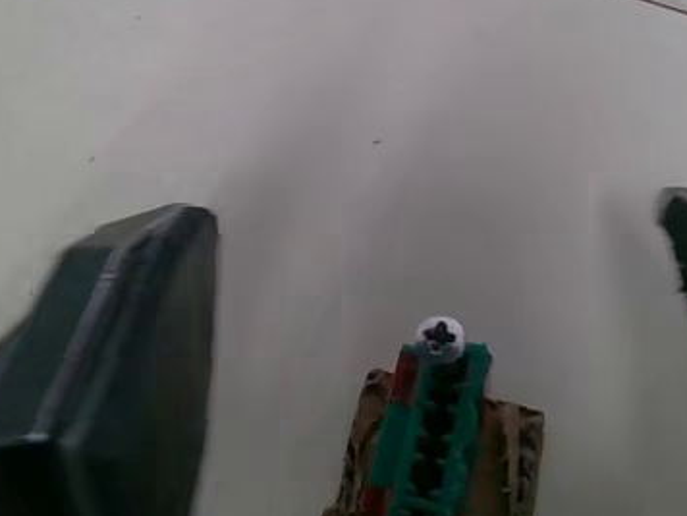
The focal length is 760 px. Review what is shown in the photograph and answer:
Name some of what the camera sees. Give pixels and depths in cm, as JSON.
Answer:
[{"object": "screw strip", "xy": [423, 513], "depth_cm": 8.9}]

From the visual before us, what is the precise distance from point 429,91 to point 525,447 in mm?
68

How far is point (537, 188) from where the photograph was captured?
12.5 centimetres

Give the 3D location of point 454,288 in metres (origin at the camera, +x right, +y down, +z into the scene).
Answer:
(0.017, 0.005, 0.116)

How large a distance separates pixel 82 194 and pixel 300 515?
6.6 cm

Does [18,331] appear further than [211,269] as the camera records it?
No

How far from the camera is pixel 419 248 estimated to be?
0.121 m

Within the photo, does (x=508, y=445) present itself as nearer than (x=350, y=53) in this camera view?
Yes

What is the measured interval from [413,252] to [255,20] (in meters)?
0.063

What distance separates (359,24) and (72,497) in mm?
113

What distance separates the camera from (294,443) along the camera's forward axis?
0.105 metres

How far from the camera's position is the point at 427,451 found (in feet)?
0.306

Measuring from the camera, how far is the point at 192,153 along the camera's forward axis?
0.440 feet

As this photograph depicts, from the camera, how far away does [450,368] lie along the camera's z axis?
0.321 feet

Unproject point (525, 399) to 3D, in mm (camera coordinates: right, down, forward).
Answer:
(25, 19, 107)

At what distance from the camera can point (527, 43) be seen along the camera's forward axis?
143 mm

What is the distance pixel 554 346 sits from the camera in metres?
0.110

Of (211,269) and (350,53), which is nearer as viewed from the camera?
(211,269)
